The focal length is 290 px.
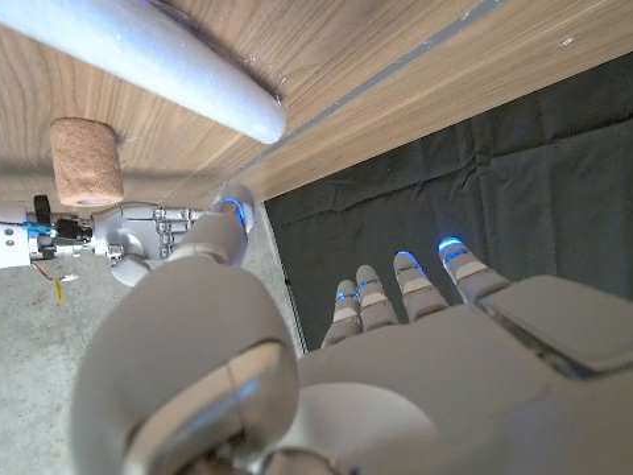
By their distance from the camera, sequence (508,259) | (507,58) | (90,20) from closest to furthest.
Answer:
(90,20) → (507,58) → (508,259)

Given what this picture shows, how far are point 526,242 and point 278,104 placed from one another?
504 mm

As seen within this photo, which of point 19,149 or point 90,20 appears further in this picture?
point 19,149

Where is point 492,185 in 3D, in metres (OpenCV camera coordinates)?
(0.333, -0.090, 0.575)

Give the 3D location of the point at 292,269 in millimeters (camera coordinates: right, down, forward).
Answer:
(-100, 120, 1153)

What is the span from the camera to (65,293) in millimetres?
749

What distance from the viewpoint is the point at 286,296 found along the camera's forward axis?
119.9cm

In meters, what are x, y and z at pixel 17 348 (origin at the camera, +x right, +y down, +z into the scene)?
(-0.740, 0.254, 0.680)

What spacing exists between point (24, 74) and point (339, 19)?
248 mm

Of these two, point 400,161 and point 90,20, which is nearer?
point 90,20

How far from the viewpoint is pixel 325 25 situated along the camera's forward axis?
0.769ft

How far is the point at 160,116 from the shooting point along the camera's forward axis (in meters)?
0.326

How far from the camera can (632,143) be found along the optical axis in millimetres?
435

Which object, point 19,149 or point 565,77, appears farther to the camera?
point 565,77

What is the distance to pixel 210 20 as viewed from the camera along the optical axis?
208 millimetres

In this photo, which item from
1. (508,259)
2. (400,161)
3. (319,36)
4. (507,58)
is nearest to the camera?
(319,36)

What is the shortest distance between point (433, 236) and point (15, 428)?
1083 millimetres

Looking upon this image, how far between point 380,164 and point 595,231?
0.418 meters

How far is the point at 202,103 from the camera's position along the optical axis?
229 mm

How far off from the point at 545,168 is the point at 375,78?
1.221 feet

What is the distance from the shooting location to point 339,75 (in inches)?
12.13

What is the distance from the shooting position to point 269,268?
3.837 ft

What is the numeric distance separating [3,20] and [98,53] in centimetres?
3.5
